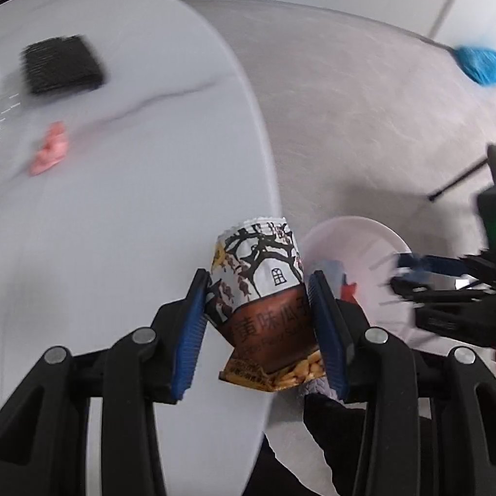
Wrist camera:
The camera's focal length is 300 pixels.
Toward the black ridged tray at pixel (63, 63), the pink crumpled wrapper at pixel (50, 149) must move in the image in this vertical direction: up.
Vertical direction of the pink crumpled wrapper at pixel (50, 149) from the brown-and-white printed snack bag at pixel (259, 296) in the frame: up
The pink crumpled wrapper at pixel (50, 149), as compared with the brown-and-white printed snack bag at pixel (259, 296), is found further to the left in the image.
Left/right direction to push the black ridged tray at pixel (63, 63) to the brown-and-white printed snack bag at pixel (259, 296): right.
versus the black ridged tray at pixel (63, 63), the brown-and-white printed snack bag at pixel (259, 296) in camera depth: closer
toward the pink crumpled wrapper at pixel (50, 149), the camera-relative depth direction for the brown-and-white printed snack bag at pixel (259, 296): farther
